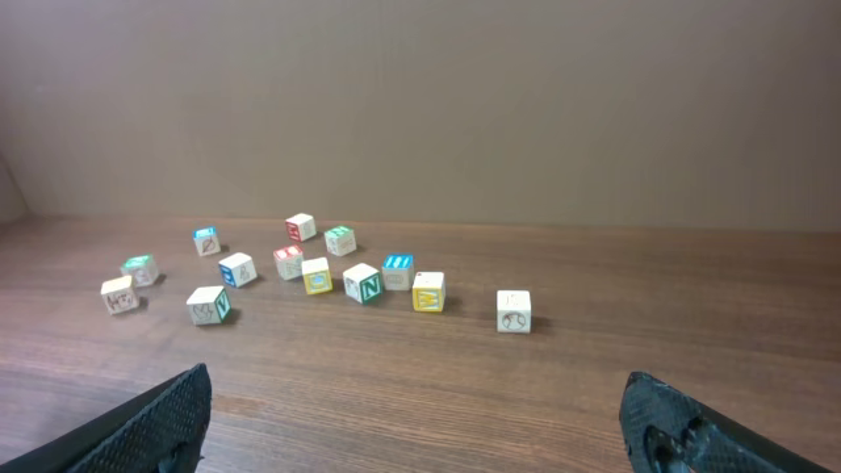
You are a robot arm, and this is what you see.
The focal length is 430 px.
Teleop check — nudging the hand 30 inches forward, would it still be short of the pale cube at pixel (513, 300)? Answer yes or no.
no
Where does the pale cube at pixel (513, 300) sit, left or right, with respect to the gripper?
That's right.
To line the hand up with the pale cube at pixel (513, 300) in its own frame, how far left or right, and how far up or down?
Move 3.5 inches to the right and 5.9 inches down.
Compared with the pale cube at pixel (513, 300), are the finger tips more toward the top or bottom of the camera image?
The finger tips are nearer the bottom of the camera image than the pale cube at pixel (513, 300).
